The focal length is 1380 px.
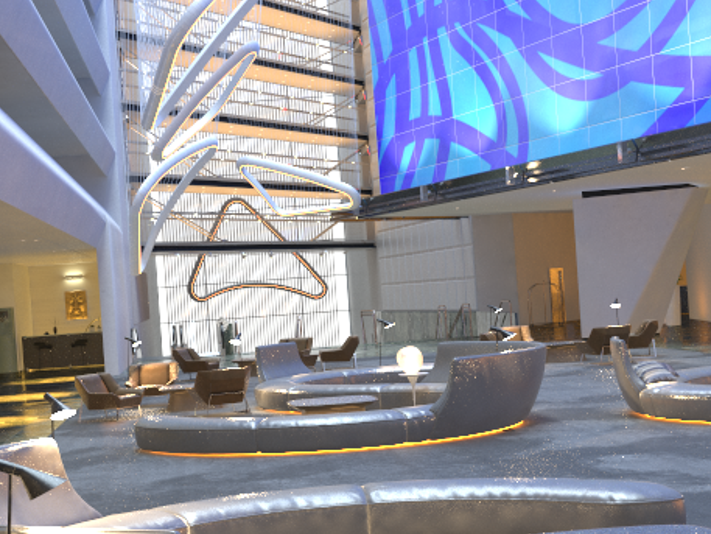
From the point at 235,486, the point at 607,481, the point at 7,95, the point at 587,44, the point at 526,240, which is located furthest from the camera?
the point at 526,240

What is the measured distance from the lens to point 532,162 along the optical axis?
35071 mm

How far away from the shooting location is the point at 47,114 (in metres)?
33.8

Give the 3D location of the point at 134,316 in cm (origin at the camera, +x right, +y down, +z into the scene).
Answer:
(-760, 171, 4701)

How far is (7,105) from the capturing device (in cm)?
3172

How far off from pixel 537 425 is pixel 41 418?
10027 millimetres

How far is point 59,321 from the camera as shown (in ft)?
156

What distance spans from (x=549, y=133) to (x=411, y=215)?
11.6 meters

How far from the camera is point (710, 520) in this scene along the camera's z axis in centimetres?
1034

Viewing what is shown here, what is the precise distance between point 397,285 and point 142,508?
50.3 m

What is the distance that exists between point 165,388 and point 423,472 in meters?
10.4

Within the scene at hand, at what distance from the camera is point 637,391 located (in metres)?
17.6

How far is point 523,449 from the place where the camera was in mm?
15217

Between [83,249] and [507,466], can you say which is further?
[83,249]

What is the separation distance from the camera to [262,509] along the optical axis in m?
9.69

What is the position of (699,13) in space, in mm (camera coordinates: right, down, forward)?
(7533, -5583, 31542)

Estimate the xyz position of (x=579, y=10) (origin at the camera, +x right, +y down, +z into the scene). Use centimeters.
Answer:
(560, -647, 3577)

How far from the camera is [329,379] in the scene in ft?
79.7

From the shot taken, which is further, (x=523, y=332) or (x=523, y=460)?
(x=523, y=332)

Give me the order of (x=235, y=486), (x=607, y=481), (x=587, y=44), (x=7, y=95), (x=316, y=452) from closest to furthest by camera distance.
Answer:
(x=607, y=481), (x=235, y=486), (x=316, y=452), (x=7, y=95), (x=587, y=44)

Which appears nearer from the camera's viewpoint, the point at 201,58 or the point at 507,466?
the point at 507,466

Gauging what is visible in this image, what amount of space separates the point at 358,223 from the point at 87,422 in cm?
4323

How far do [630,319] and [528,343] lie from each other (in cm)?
2019
